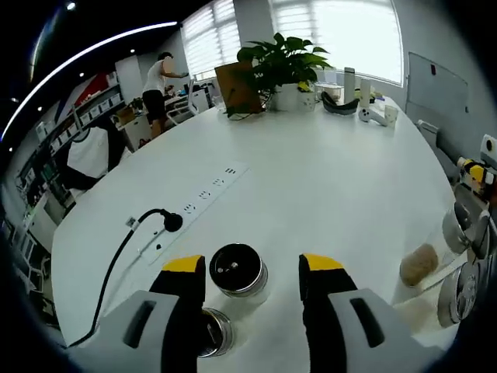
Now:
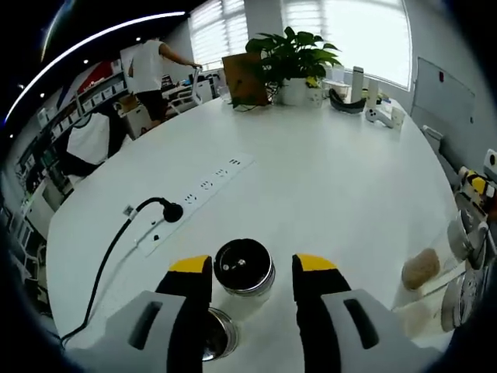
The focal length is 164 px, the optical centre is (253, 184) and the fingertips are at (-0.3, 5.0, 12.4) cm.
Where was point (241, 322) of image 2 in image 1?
[239, 322]
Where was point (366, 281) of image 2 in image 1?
[363, 280]
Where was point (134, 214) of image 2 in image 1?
[136, 225]
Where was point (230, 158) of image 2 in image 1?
[226, 168]
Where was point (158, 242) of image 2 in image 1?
[160, 250]
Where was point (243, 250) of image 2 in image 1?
[235, 254]
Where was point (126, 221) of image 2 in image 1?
[129, 232]
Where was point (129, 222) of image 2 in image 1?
[132, 233]
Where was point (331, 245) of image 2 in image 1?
[326, 246]
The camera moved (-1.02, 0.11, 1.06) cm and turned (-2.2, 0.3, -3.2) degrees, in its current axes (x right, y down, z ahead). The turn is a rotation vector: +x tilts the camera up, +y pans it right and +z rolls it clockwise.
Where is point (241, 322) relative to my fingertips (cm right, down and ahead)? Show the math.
Same point in image 1: (239, 322)
Lens distortion: too large to triangulate
Depth: about 13.3 cm
Right of the camera: about -1.3 cm
Down from the camera: about 15.2 cm
Offset = (right, down, depth) - fingertips = (-1.3, 15.2, 13.3) - (-0.3, 5.0, 12.4) = (-1.0, 10.2, 0.9) cm
Between the fingers? no
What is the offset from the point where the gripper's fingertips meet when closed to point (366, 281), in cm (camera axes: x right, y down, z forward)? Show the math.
Same point in image 1: (363, 280)
Lens distortion: too large to triangulate
Depth: about 14.2 cm
Right of the camera: about 14.2 cm
Down from the camera: about 12.2 cm
Offset = (right, down, depth) - fingertips = (14.2, 12.2, 14.2) - (-0.3, 5.0, 12.4) = (14.5, 7.2, 1.8) cm
Between the fingers? no
